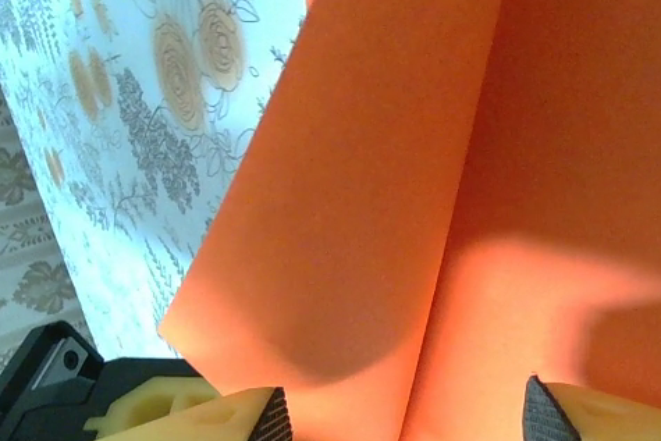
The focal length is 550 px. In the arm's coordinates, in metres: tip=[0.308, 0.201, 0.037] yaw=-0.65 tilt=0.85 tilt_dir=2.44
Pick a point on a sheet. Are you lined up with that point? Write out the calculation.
Sheet: pixel (511, 107)
Spot straight below the gripper: (493, 352)
Gap right in the picture ≈ -0.001 m
Gap up in the picture ≈ 0.048 m
Picture right, in the arm's axes = (cos(yaw), sin(yaw)) = (cos(-0.65), sin(-0.65)) = (0.796, -0.605)
Picture up, in the arm's axes = (-sin(yaw), cos(yaw)) = (0.605, 0.796)
Move = gap right × picture right + gap up × picture up = -0.001 × (0.796, -0.605) + 0.048 × (0.605, 0.796) = (0.028, 0.039) m
Goal = tip + move = (0.308, 0.201) + (0.028, 0.039) = (0.336, 0.240) m
Distance to move = √(0.028² + 0.039²) = 0.048 m
Lined up (within 0.02 m)? 0.048 ≥ 0.02, so no
